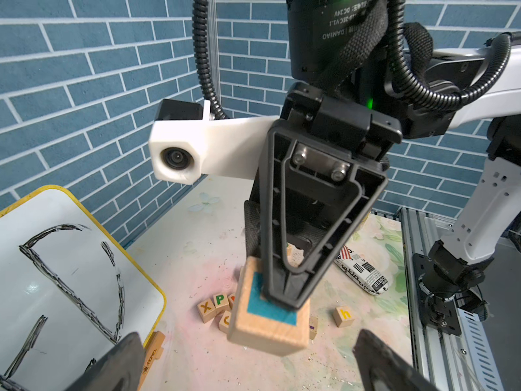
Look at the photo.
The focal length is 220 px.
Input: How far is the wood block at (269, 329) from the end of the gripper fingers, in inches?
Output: About 0.6 in straight-line.
